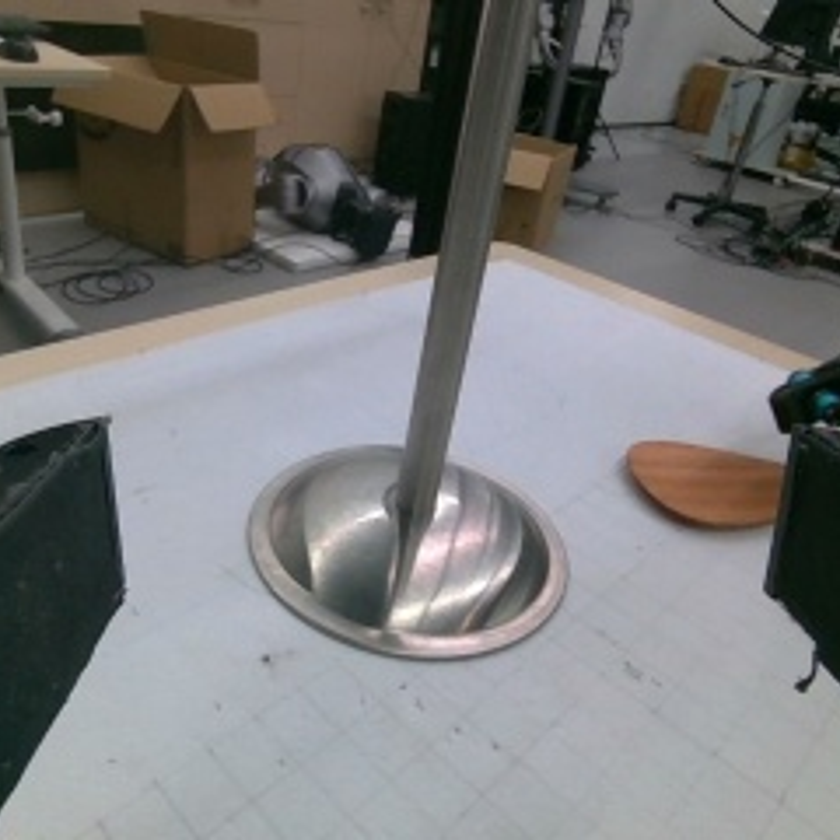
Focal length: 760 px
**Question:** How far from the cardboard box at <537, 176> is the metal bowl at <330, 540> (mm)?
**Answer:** 2656

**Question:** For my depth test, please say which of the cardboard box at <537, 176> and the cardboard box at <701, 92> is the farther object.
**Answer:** cardboard box at <701, 92>

